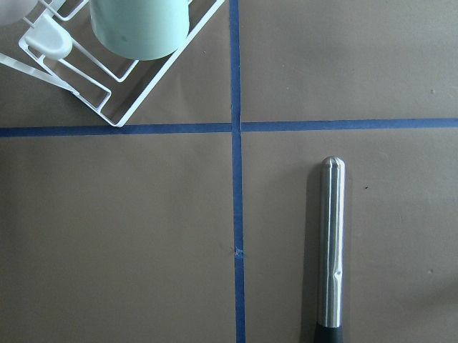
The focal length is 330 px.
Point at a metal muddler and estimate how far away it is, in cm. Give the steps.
Position in the image: (328, 331)
Edge pixels: (320, 249), (342, 249)
Span in pixels = 342 - 320 = 22 px
True span ≈ 2.2 cm
Distance from the camera = focal length × true span / span in pixels = 330 × 2.2 / 22 = 33.0 cm
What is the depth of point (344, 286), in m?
0.36
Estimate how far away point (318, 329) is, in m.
0.35
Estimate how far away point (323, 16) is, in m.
0.34
